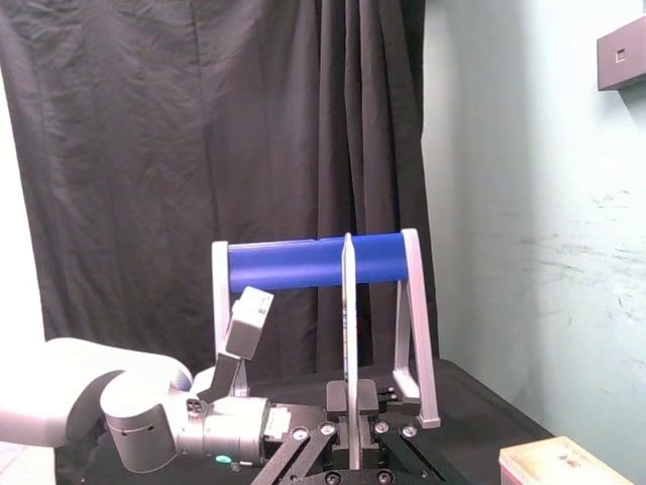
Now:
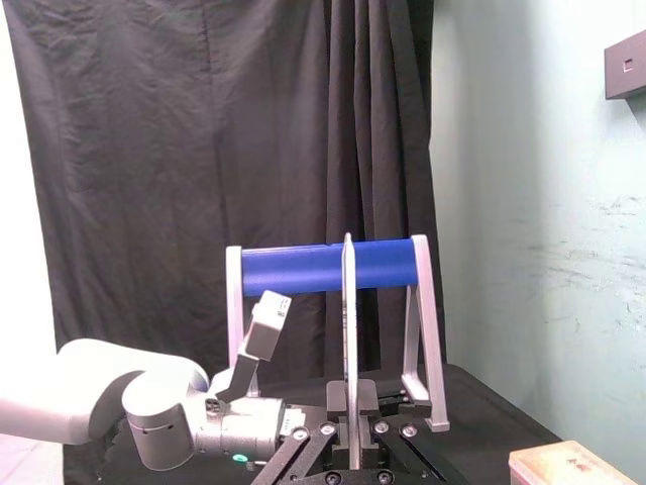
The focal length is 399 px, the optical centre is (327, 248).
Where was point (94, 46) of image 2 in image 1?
[79, 38]
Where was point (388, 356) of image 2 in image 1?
[380, 351]
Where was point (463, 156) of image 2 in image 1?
[456, 149]
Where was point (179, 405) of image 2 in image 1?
[159, 406]
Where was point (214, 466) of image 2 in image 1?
[199, 467]
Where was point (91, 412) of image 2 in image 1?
[68, 414]
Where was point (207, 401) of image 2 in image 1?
[188, 401]
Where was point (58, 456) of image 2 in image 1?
[49, 455]
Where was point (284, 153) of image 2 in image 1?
[274, 147]
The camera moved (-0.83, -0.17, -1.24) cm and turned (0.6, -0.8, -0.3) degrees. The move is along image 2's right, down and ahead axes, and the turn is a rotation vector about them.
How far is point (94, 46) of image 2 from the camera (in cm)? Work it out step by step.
Same point in image 1: (79, 38)
Lens distortion: small
With the camera's turn undone = (79, 38) rotated by (-0.6, 0.8, 0.3) degrees = (89, 44)
Parallax in x = 89 − 94 = -5 px, too small to triangulate
Depth ≈ 130.5 cm
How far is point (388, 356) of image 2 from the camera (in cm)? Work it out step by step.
Same point in image 1: (380, 351)
Lens distortion: small
With the camera's turn undone = (380, 351) rotated by (-0.6, 0.8, 0.3) degrees = (385, 356)
Parallax in x = 385 − 388 = -3 px, too small to triangulate
Depth ≈ 99.2 cm
